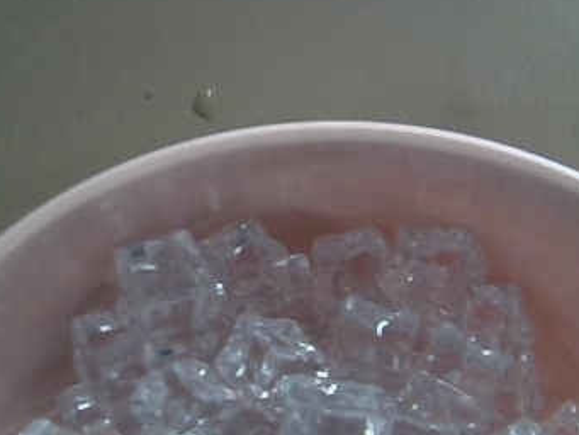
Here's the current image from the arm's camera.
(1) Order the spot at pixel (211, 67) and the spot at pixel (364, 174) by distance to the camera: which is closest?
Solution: the spot at pixel (364, 174)
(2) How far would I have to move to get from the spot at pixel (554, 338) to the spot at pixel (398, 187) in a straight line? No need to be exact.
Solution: 61 mm
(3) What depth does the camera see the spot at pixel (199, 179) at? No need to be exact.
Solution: 158 mm
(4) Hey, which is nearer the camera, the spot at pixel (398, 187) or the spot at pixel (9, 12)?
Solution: the spot at pixel (398, 187)
